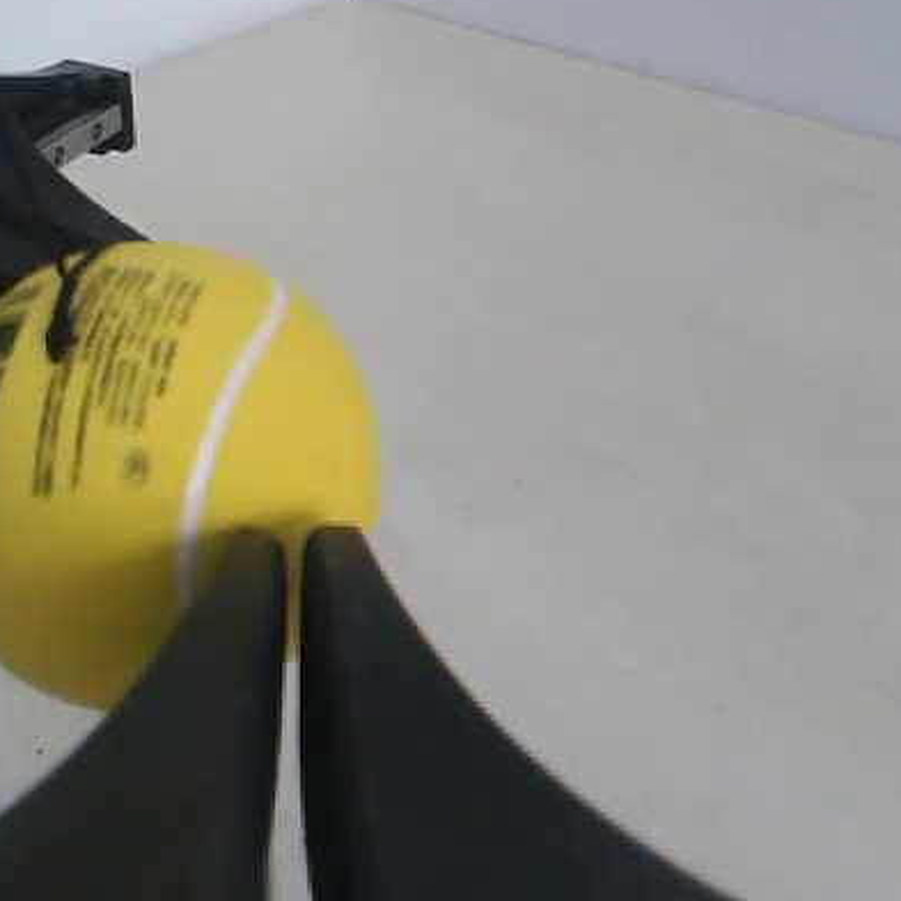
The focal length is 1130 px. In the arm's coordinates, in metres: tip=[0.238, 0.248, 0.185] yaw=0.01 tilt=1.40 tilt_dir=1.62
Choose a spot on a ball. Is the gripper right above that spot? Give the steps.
Ball: at (136, 452)
Going straight down, the gripper lands at: (299, 609)
Offset right in the image ≈ -0.013 m
Offset up in the image ≈ 0.003 m
Image right, in the arm's axes = (cos(yaw), sin(yaw)) = (cos(0.01), sin(0.01)) = (1.000, 0.010)
Image up, in the arm's axes = (-sin(yaw), cos(yaw)) = (-0.010, 1.000)
Move = offset right × image right + offset up × image up = -0.013 × (1.000, 0.010) + 0.003 × (-0.010, 1.000) = (-0.013, 0.003) m
New position = tip + move = (0.238, 0.248) + (-0.013, 0.003) = (0.225, 0.251) m
Length of the move = √((-0.013)² + 0.003²) = 0.013 m
Lined up (within 0.02 m)? 0.013 < 0.02, so yes
